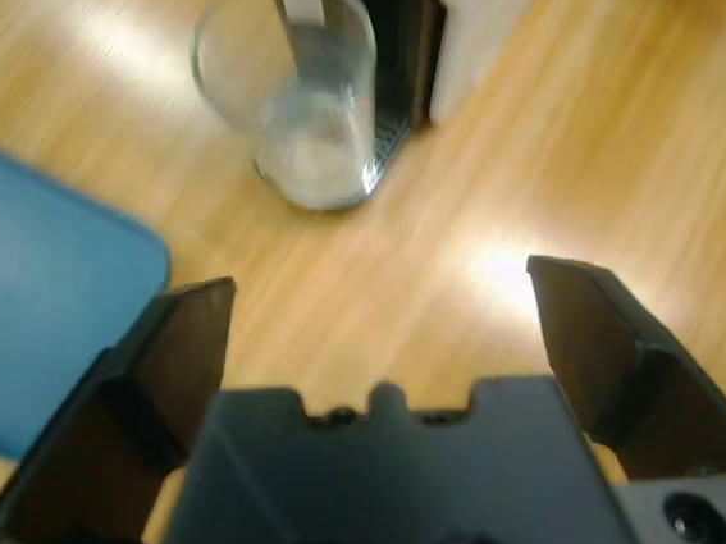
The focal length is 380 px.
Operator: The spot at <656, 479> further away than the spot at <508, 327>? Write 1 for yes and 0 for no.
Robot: 0
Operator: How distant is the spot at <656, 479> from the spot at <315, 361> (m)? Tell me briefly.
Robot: Somewhere around 0.189 metres.
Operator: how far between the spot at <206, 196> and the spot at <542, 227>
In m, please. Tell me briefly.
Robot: ~0.223 metres
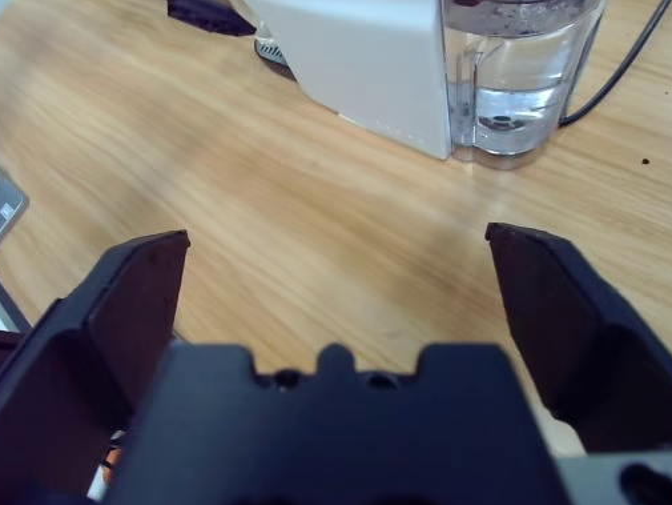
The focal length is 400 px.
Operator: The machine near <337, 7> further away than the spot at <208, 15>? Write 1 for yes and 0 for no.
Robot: 0
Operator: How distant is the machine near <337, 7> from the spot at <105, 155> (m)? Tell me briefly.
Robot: Somewhere around 0.377 metres.
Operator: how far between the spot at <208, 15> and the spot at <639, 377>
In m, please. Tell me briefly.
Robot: ~0.443 metres
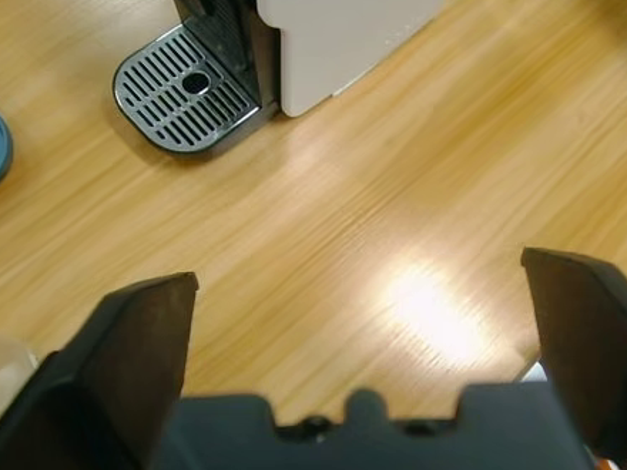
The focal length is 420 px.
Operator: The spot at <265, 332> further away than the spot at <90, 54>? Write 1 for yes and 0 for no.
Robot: 0
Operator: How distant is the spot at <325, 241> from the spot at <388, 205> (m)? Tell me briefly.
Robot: Somewhere around 0.060 metres.
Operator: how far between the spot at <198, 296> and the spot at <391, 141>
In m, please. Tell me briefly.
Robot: ~0.198 metres
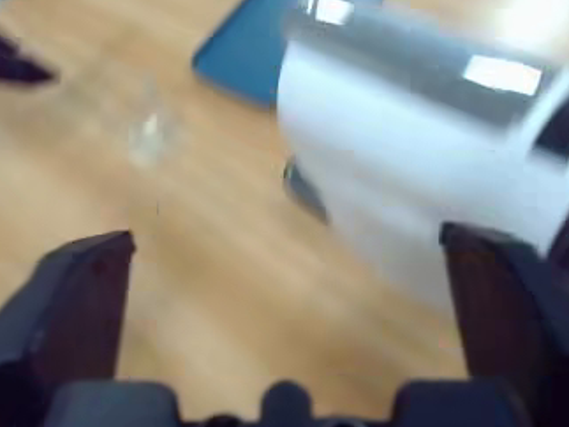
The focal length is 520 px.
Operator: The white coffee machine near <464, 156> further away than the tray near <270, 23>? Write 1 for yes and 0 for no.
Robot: 0
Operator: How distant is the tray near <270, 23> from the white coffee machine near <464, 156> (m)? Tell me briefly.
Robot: Somewhere around 0.469 metres.
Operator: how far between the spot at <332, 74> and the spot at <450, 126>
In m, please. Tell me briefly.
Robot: ~0.079 metres
